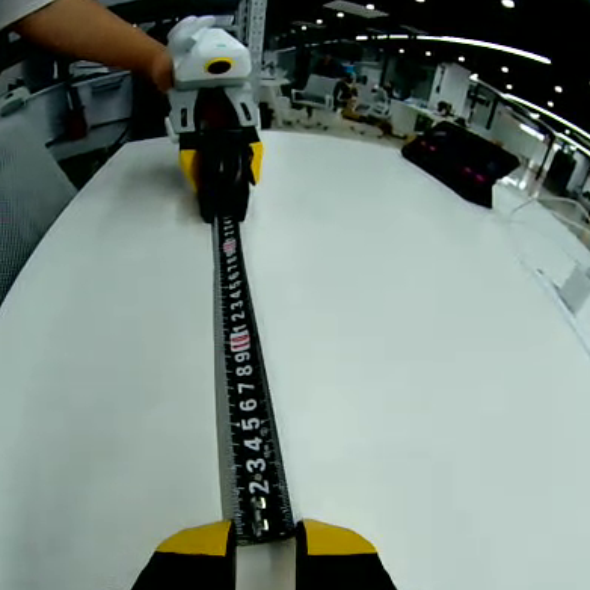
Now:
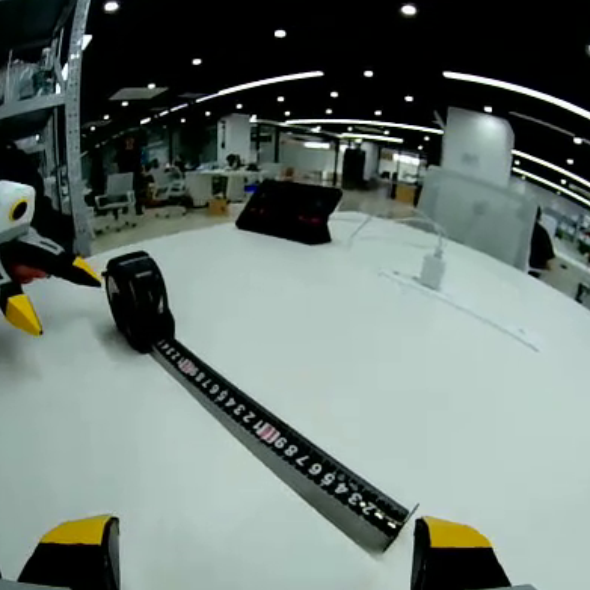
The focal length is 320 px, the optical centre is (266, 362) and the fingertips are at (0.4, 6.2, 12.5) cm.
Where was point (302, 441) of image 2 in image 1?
[260, 367]
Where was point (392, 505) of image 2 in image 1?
[284, 504]
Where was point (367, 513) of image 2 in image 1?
[253, 492]
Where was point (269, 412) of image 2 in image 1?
[257, 323]
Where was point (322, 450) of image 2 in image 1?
[269, 390]
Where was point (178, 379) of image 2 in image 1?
[214, 256]
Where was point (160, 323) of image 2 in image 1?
[232, 195]
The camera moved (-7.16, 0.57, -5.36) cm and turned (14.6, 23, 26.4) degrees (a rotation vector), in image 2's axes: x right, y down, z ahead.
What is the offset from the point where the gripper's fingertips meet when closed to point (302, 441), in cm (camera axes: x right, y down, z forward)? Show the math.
In image 1: (260, 367)
Lens distortion: small
Without the rotation = (260, 367) rotated by (-14.6, -23, -26.4) degrees = (148, 488)
Disparity in x = 148 - 302 = -154 px
Pixels from centre = 148 - 266 = -118 px
Depth = (focal length × move right - pixels from centre × move ahead) / disparity = (320 × (-7.16) - (-118) × (-5.36)) / (-154) = (-2291.2 - 632.48) / (-154) = -2923.68 / (-154) = 19.0 cm
Right of the camera = (x - centre x) × depth / focal length = (302 - 266) × 19.0 / 320 = 2.1 cm
Down from the camera = (y - centre y) × depth / focal length = (441 - 362) × 19.0 / 320 = 4.7 cm
From the fingertips = (right, down, depth) - fingertips = (2.1, 4.7, 19.0) - (0.4, 6.2, 12.5) = (1.7, -1.5, 6.5) cm
If I closed now, would that point be between the fingertips? no
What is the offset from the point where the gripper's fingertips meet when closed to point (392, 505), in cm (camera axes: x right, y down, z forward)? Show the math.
In image 1: (284, 504)
Lens distortion: too large to triangulate
Depth by eye ≈ 15.1 cm
Right of the camera ≈ 6.8 cm
Down from the camera ≈ 7.7 cm
From the fingertips = (right, down, depth) - fingertips = (6.8, 7.7, 15.1) - (0.4, 6.2, 12.5) = (6.4, 1.5, 2.6) cm
If I closed now, would that point be between the fingertips? no
